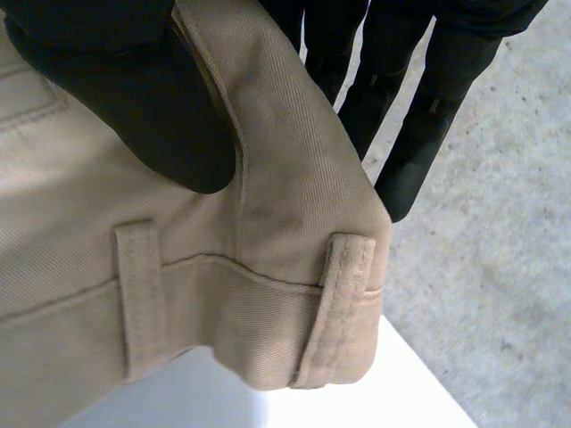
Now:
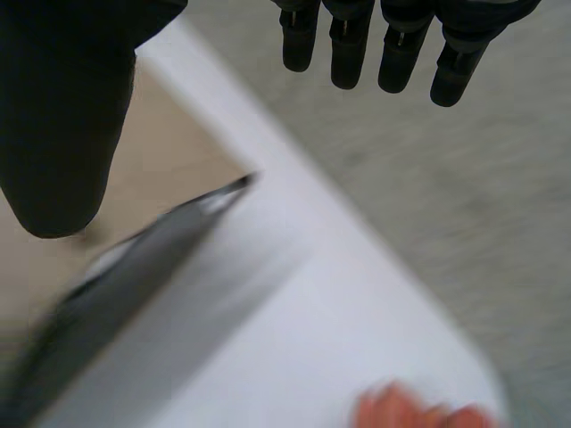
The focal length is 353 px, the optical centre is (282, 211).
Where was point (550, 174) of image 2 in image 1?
out of view
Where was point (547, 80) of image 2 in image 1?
out of view
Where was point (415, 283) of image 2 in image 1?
[461, 407]
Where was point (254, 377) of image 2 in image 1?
out of view
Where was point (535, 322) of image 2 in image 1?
out of view
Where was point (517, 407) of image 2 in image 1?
out of view
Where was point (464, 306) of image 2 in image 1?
out of view
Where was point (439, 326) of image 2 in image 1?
out of view
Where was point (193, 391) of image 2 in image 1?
out of view
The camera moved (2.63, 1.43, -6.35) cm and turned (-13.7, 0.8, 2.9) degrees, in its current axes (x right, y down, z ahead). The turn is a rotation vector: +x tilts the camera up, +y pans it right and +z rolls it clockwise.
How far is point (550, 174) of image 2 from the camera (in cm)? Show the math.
In image 1: out of view, so can't triangulate
Depth by eye ~ 49.5 cm
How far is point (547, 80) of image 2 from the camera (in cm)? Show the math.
In image 1: out of view, so can't triangulate
Depth by eye ~ 47.0 cm
